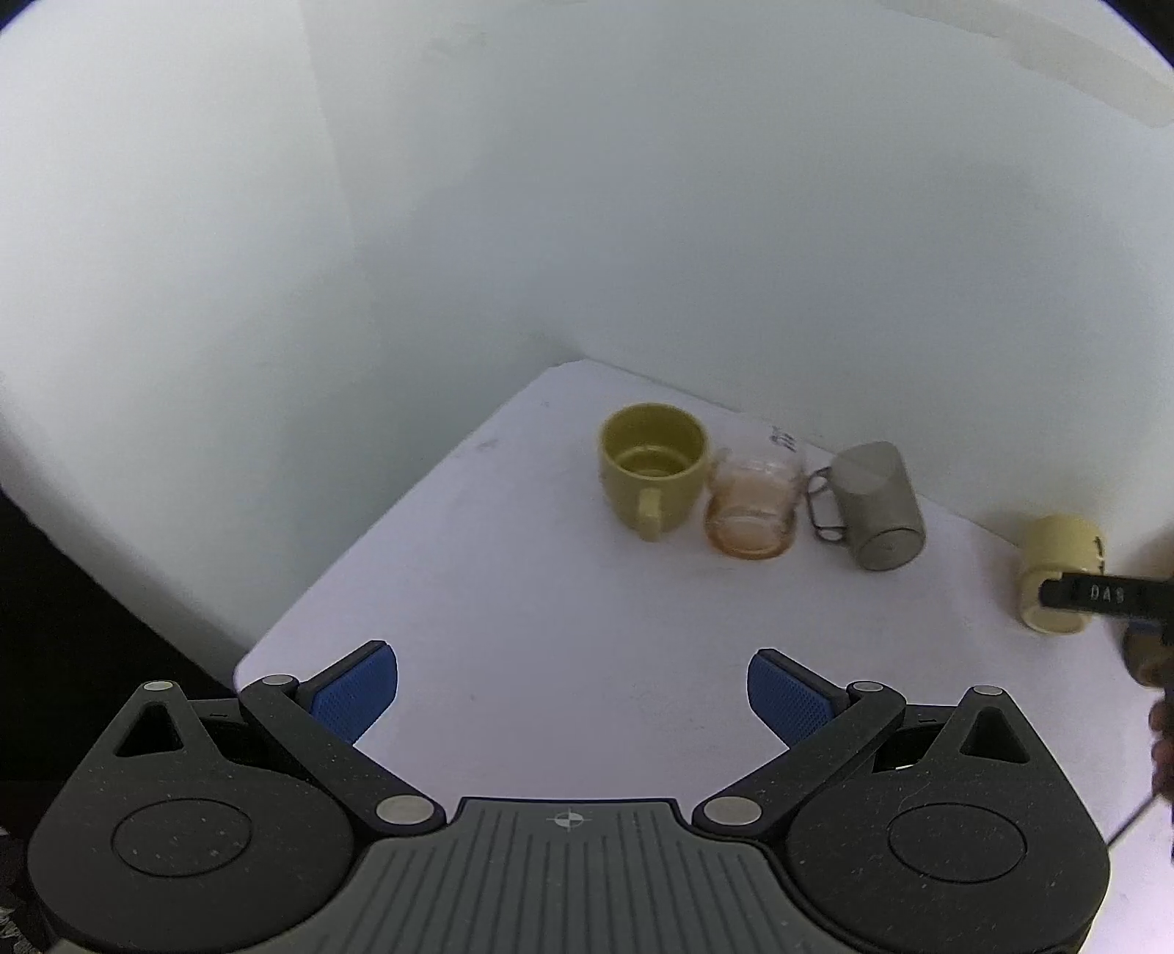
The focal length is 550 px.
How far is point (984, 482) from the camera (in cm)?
38.8
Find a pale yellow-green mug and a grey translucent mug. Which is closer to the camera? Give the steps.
Pale yellow-green mug: pixel (654, 448), depth ≈ 45.9 cm
Grey translucent mug: pixel (882, 528), depth ≈ 36.7 cm
Comparison: 36.7 < 45.9
Closer to the camera: grey translucent mug
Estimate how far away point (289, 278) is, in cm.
65.2
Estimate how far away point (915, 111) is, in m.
0.232
